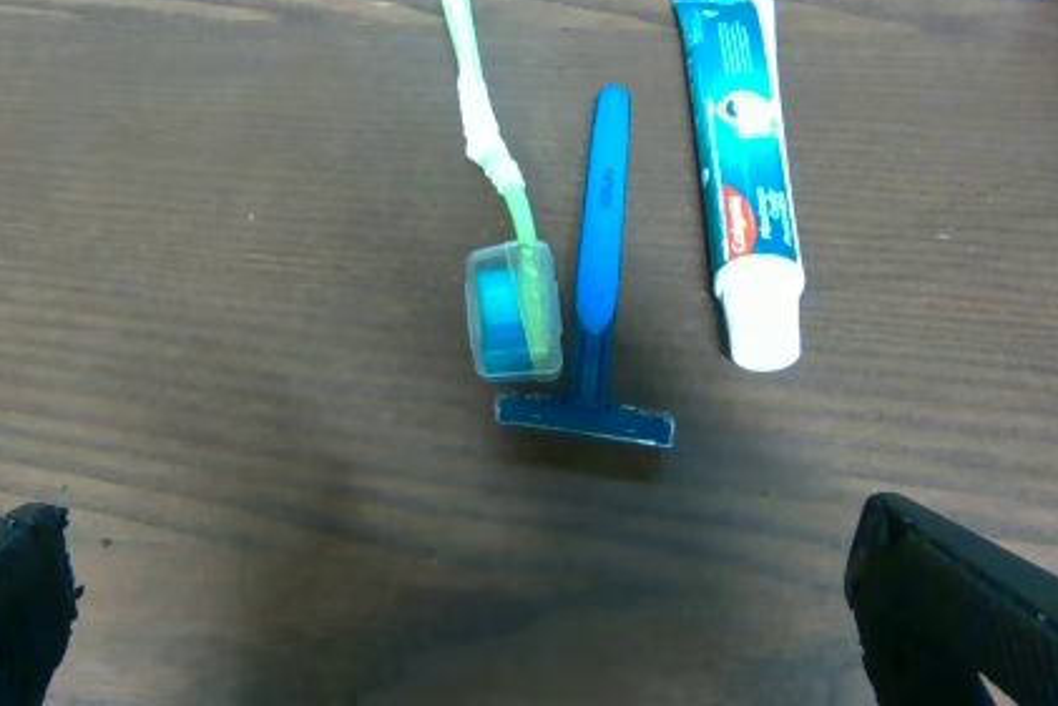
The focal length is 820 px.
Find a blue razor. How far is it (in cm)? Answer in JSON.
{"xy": [579, 413], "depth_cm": 19.5}
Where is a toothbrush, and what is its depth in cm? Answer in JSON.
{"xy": [483, 141], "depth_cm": 25.1}
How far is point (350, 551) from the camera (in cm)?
18.9
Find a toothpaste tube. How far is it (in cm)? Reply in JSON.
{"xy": [725, 16], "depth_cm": 25.6}
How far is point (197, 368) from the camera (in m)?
0.217
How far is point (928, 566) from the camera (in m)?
0.080
